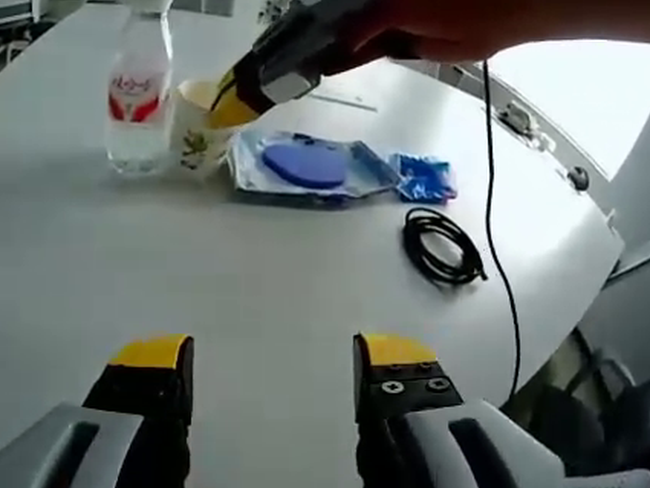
> Can you tell me whether the spot at pixel (519, 51) or the spot at pixel (188, 103) is closer to the camera? Answer in a sentence.
The spot at pixel (188, 103) sits closer.
> Please determine how far apart the spot at pixel (447, 81) and the spot at pixel (34, 101) are. Tell me briefly.
Looks like 101.4 inches.
> Under 5 inches from the camera, the spot at pixel (34, 101)? (yes/no)
no
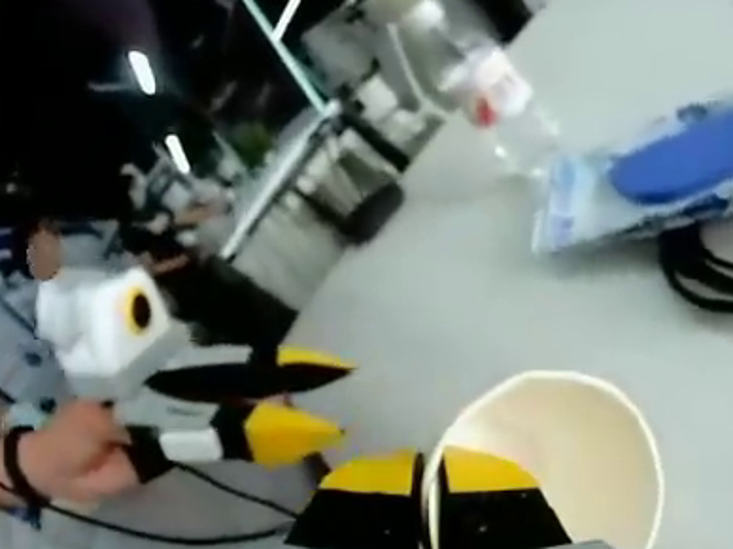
> Can you tell me whether the spot at pixel (435, 253) or the spot at pixel (639, 136) is closer to the camera? Answer in a sentence.
The spot at pixel (639, 136) sits closer.
> Please determine how far apart the spot at pixel (620, 82) and the spot at pixel (435, 253) are. Tell me briefly.
Looks like 9.9 inches.
> Under 20 inches from the camera, the spot at pixel (206, 548)? (yes/no)
yes
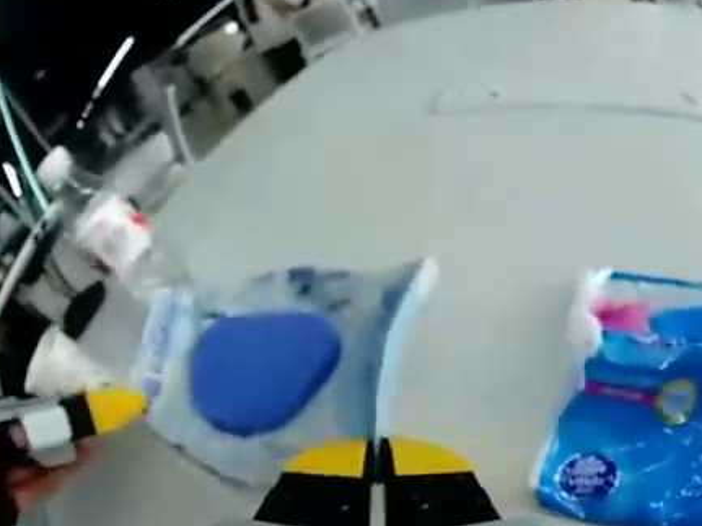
> Can you tell me whether the spot at pixel (269, 85) or the spot at pixel (577, 85) is closer to the camera? Answer in a sentence.
The spot at pixel (577, 85) sits closer.
> Please determine how far apart the spot at pixel (83, 293) and the spot at pixel (577, 85) are. Tell me briefly.
Looks like 26.0 inches.
> Under 34 inches from the camera, the spot at pixel (355, 85)? (yes/no)
yes
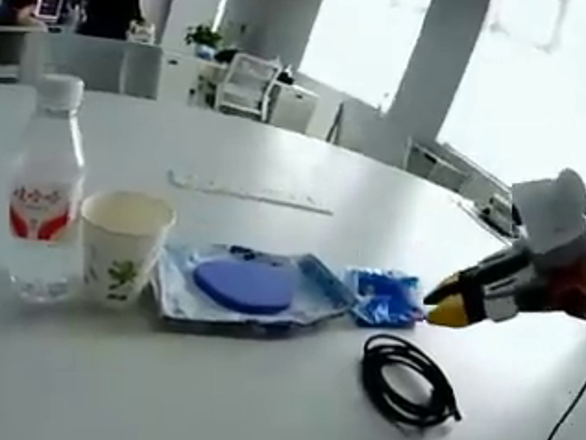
> Can you tell me whether the spot at pixel (41, 12) or the spot at pixel (466, 283) is closer to the camera? Answer in a sentence.
The spot at pixel (466, 283) sits closer.
> Please determine how far apart the spot at pixel (305, 65) and the spot at pixel (379, 361) are. Tell me briefly.
Looks like 177.9 inches.
> Under 9 inches from the camera, the spot at pixel (283, 339)? (yes/no)
no
